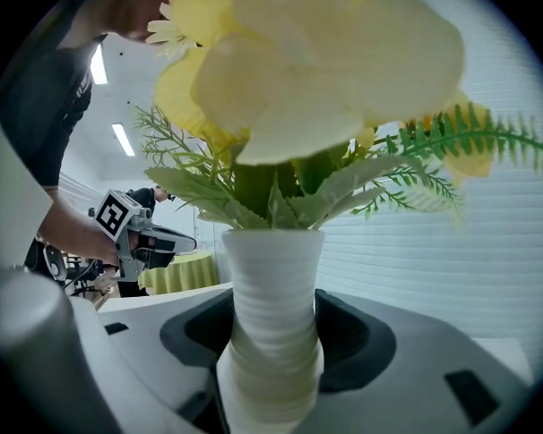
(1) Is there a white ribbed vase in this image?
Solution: yes
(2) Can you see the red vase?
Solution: no
